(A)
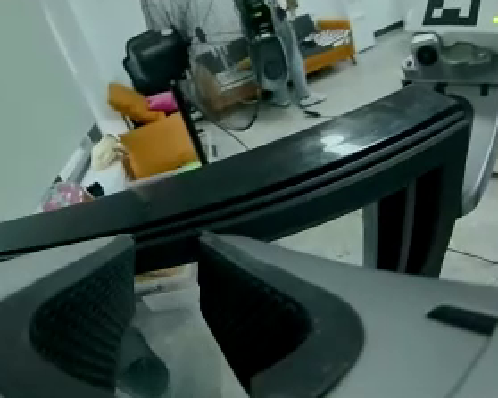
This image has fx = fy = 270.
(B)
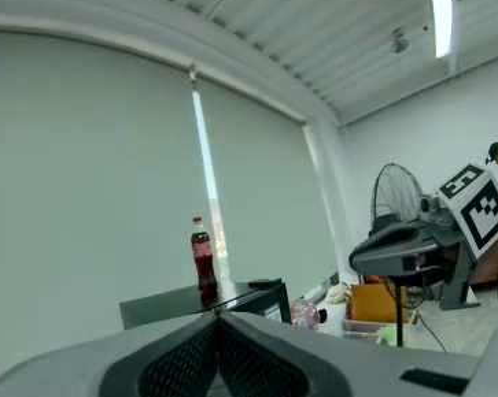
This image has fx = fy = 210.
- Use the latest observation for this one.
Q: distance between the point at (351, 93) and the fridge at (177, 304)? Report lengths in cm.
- 346 centimeters
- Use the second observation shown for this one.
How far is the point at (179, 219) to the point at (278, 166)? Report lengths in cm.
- 120 centimeters
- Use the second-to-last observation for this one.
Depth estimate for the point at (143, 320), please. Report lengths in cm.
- 124 centimeters
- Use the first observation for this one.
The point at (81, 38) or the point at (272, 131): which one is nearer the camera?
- the point at (81, 38)
